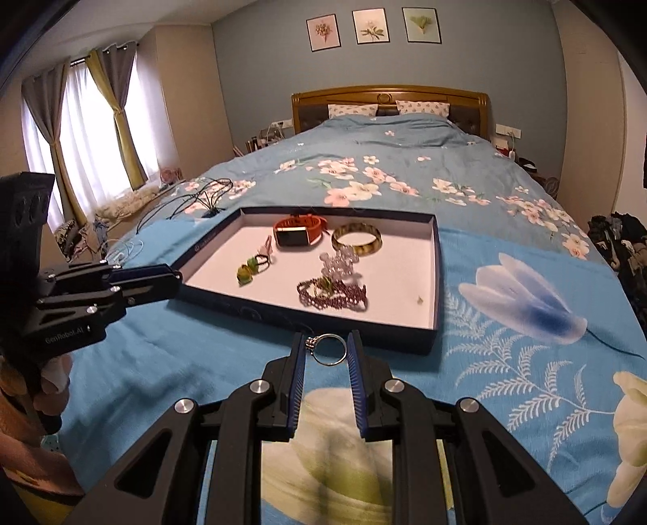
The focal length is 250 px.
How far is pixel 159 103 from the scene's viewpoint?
1.564 meters

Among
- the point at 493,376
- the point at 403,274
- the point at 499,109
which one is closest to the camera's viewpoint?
the point at 493,376

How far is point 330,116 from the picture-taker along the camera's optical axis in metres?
1.830

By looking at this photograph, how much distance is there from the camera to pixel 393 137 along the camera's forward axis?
1.400m

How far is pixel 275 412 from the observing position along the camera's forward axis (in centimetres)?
7.1

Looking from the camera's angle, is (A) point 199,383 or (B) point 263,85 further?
(B) point 263,85

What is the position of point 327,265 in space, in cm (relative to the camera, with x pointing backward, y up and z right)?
(-26.4, 1.6, 0.3)

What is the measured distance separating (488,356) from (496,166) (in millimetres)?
1120

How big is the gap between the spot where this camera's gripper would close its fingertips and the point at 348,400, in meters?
0.057

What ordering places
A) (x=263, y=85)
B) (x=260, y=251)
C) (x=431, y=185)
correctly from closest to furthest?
(x=260, y=251)
(x=431, y=185)
(x=263, y=85)

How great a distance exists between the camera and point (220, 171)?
1147 mm

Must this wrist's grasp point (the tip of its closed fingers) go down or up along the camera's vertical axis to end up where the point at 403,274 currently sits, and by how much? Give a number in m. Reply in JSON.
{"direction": "up", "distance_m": 0.043}

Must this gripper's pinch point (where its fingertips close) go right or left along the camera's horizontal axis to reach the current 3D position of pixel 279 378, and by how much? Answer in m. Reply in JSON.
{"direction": "left", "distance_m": 0.018}

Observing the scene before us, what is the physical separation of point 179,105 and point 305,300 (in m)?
2.741

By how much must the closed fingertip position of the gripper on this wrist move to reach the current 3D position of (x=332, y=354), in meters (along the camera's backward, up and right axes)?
(-0.061, -0.023, 0.005)

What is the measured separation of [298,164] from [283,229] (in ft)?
2.088

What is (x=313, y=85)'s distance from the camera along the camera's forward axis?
1.844m

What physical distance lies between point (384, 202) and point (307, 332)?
0.431 meters

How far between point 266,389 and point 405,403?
0.046 metres

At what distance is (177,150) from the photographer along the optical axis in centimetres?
192.1

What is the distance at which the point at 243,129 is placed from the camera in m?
2.410

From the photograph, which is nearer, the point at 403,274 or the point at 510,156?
the point at 403,274

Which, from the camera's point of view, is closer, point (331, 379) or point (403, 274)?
point (331, 379)

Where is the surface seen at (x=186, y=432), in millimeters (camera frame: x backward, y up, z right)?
(-53, -44, -40)

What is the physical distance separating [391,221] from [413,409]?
276mm

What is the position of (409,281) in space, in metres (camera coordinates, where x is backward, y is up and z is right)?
(-0.243, -0.001, 0.086)

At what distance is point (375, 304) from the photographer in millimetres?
226
